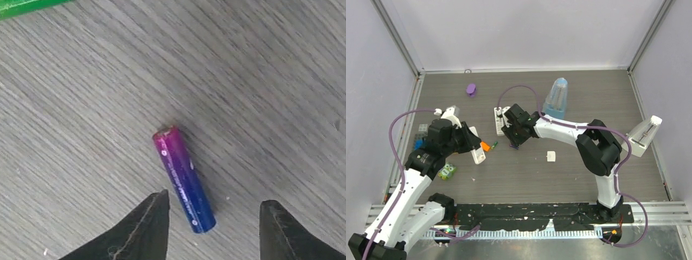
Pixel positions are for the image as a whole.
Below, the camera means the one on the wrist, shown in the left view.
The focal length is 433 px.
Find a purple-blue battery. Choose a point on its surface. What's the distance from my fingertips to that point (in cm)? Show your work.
Where the fingertips would meet: pixel (212, 205), depth ≈ 14.9 cm
Purple-blue battery: pixel (183, 179), depth ≈ 16.4 cm
Forward = object depth - fingertip depth = 16.4 - 14.9 = 1.5 cm
Right of the fingertips ≈ -1.1 cm
Down from the fingertips ≈ -0.8 cm
Distance = √(forward² + right² + down²) = √(1.5² + (-1.1)² + (-0.8)²) = 2.0 cm
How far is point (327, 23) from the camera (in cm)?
15.0
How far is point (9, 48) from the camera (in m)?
0.159
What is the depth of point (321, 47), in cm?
15.3
